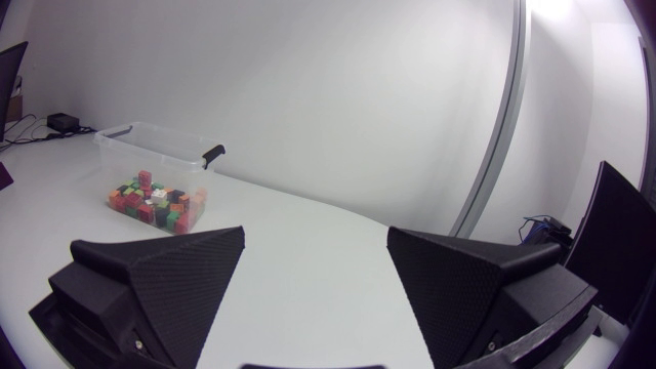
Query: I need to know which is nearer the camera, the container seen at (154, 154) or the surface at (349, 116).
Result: The container seen at (154, 154)
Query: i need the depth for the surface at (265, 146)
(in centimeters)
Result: 76.9 cm
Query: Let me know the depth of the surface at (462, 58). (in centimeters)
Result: 68.1 cm
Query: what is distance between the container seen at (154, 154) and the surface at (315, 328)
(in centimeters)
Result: 40.0 cm
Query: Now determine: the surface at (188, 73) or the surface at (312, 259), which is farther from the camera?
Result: The surface at (188, 73)
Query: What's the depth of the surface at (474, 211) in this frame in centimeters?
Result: 59.4 cm
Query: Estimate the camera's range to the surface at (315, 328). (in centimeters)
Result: 32.0 cm
